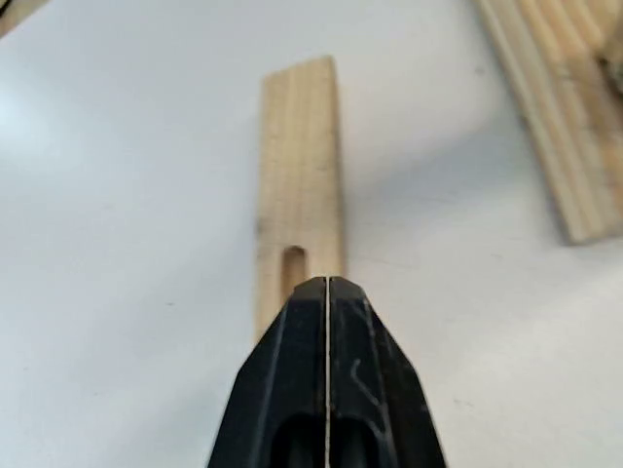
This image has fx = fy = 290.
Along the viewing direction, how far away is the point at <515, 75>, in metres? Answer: Approximately 0.136 m
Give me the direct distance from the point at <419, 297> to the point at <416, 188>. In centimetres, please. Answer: Approximately 5.2 cm
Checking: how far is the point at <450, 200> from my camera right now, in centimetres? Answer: Approximately 13.4 cm
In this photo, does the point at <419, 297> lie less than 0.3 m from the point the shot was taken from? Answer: Yes
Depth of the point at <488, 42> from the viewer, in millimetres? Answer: Approximately 151 mm
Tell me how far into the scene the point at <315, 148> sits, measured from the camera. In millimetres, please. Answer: Approximately 145 mm
